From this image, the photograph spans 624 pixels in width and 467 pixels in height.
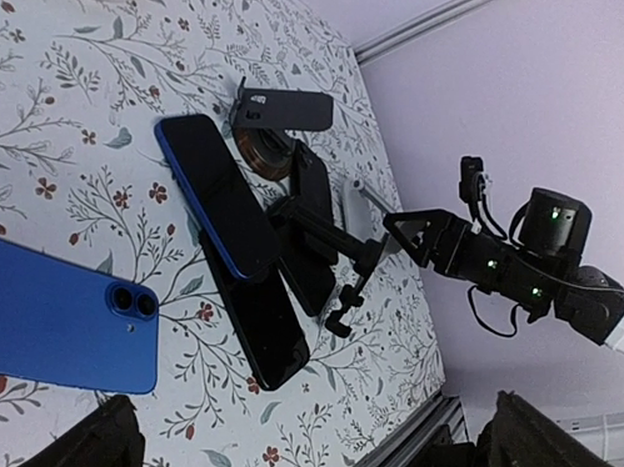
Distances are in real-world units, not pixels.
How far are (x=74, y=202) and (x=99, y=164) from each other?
0.038m

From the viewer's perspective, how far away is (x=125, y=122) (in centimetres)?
29.5

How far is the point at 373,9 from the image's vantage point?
0.752 m

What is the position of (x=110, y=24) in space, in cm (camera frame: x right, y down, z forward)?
(-17.1, -17.4, 30.2)

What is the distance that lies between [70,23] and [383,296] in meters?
0.495

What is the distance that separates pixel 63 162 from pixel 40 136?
0.023m

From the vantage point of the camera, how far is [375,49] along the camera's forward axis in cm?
85.1

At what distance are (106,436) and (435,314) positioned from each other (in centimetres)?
74.6

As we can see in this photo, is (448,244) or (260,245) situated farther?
(448,244)

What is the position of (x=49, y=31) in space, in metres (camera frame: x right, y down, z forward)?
(-0.194, -0.145, 0.248)

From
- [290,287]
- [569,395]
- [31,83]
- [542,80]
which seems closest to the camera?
[31,83]

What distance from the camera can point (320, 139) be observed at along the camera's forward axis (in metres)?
0.570

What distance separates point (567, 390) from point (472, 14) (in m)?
0.751

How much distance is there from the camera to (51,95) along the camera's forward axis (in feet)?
0.797

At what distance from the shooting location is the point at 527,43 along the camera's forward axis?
695 mm

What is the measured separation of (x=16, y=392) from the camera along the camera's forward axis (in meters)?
0.177

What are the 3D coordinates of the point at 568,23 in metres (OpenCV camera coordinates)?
(0.496, -0.399, 0.649)

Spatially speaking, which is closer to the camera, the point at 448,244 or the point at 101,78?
the point at 101,78

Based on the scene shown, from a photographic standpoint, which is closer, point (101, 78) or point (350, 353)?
point (101, 78)

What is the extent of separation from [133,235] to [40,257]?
0.249ft

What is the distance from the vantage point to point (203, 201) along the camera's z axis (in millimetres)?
323

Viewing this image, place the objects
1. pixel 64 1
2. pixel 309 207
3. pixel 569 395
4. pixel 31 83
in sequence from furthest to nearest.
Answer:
pixel 569 395, pixel 309 207, pixel 64 1, pixel 31 83

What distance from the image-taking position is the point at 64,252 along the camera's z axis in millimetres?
228
